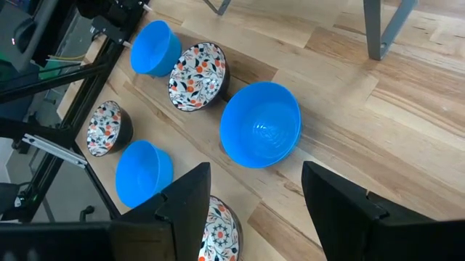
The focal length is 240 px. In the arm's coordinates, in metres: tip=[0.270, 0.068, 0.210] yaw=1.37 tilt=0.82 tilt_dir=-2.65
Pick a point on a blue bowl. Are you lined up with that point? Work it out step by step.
Blue bowl: pixel (262, 125)
Spot straight below the gripper: (348, 182)
Gap right in the image ~ -0.111 m
Gap up in the image ~ 0.089 m
Image right, in the arm's axes = (cos(yaw), sin(yaw)) = (cos(1.37), sin(1.37)) = (0.199, 0.980)
Image up, in the arm's axes = (-sin(yaw), cos(yaw)) = (-0.980, 0.199)
Move = gap right * image right + gap up * image up = -0.111 * (0.199, 0.980) + 0.089 * (-0.980, 0.199) = (-0.109, -0.091) m
New position = tip + move = (0.270, 0.068) + (-0.109, -0.091) = (0.161, -0.023) m
Distance to move = sqrt((-0.109)**2 + (-0.091)**2) = 0.142 m
Lined up (within 0.02 m)? 0.142 >= 0.02, so no
